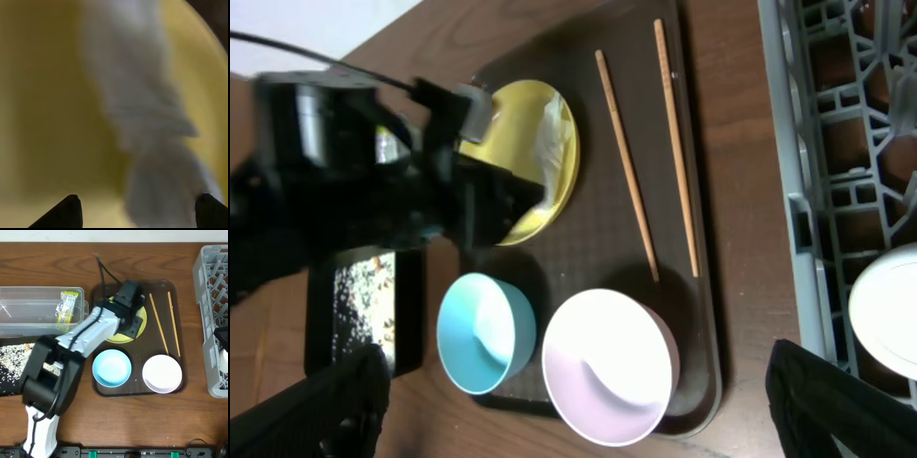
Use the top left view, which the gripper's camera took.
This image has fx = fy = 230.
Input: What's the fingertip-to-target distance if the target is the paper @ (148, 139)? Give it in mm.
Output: 33
